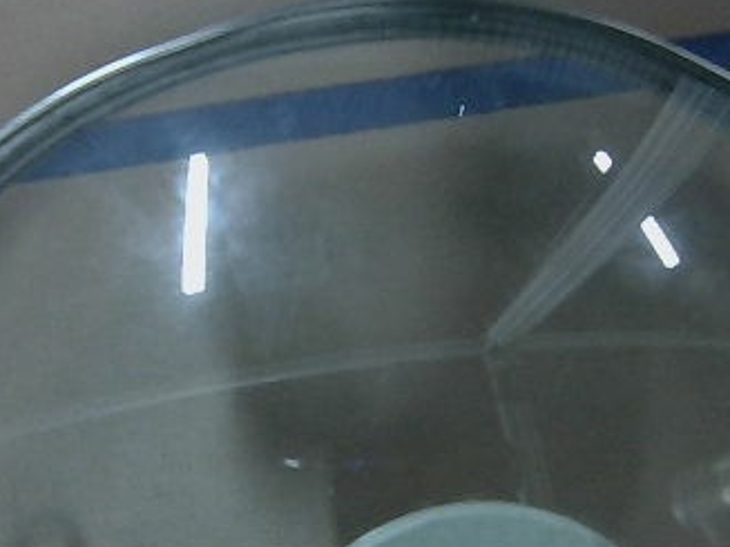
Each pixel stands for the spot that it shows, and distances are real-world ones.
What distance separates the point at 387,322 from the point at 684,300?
0.059m

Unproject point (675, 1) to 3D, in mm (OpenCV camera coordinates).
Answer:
(65, -57, 218)

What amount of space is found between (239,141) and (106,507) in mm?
78

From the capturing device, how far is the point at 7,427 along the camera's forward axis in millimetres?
206

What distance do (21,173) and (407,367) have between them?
0.279 ft

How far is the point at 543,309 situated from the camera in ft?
0.676

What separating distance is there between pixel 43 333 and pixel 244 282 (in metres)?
0.040

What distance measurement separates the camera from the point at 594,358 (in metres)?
0.205

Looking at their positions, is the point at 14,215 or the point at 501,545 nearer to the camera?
the point at 501,545

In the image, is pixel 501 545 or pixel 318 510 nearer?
pixel 501 545

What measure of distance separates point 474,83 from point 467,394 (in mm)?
62

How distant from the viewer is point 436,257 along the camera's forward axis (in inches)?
8.21

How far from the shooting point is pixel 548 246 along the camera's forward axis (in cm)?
20.6

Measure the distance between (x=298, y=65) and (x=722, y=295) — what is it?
0.096 metres

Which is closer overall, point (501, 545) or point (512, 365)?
point (501, 545)

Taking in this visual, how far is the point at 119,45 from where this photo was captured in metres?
0.218

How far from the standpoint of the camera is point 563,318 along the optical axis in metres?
0.206

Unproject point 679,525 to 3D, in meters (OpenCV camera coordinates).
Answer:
(0.064, 0.051, 0.205)

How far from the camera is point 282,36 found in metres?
0.212

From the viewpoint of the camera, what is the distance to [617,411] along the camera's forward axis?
20.5 cm

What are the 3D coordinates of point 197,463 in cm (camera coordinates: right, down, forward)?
(-3.4, 3.8, 20.8)
